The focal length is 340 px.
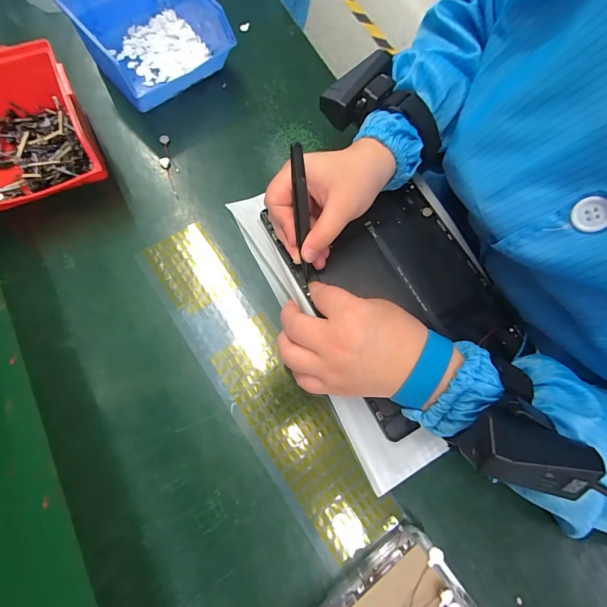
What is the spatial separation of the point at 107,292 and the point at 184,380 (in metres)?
0.107

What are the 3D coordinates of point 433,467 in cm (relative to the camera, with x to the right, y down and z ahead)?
(10.5, 13.2, 27.6)

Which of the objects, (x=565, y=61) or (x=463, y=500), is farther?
(x=463, y=500)

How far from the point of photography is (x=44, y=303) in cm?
29.7

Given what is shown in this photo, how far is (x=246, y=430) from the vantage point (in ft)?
0.905

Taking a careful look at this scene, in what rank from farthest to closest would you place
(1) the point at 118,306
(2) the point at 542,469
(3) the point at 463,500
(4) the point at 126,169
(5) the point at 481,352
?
1. (4) the point at 126,169
2. (1) the point at 118,306
3. (3) the point at 463,500
4. (5) the point at 481,352
5. (2) the point at 542,469

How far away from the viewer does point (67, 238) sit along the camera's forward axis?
318 mm

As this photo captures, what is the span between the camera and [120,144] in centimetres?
35.3

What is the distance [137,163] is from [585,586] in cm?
52.8

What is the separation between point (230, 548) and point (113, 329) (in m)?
0.198

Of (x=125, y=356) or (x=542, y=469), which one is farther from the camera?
(x=125, y=356)

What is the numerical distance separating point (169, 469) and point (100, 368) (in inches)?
3.98

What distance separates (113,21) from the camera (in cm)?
37.3

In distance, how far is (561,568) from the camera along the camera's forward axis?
0.260 metres

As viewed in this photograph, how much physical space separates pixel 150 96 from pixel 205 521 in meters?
0.419

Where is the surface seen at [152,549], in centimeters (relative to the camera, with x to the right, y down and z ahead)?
(-11.1, 18.1, 25.1)

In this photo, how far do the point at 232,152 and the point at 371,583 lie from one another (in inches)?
15.28

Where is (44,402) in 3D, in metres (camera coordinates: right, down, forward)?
(-0.209, 0.079, 0.274)

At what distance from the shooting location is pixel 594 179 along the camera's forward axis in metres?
0.197

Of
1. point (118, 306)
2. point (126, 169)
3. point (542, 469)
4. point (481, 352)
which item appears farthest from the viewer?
point (126, 169)

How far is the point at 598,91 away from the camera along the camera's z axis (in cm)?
18.2

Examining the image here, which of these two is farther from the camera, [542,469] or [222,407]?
[222,407]

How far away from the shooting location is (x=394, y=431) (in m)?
0.278
